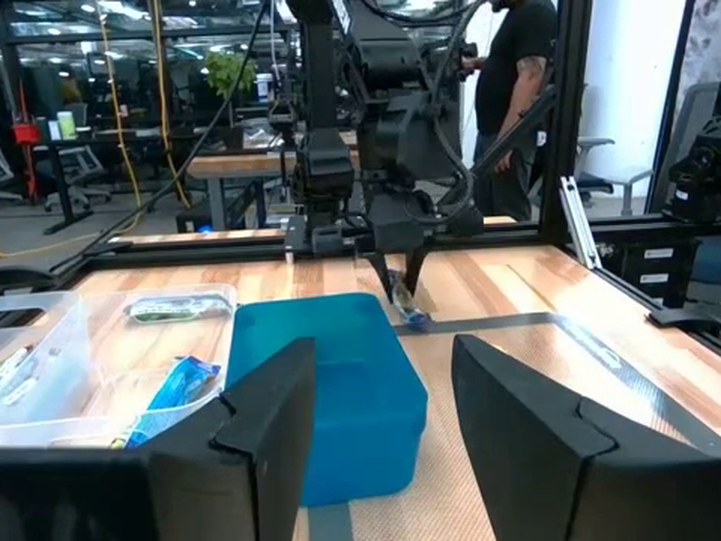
3D distance between pixel (298, 441) and pixel (30, 41): 470.1 centimetres
camera depth of pixel (500, 256): 74.4 centimetres
Euclidean pixel (140, 284)–pixel (104, 175): 398.4 centimetres
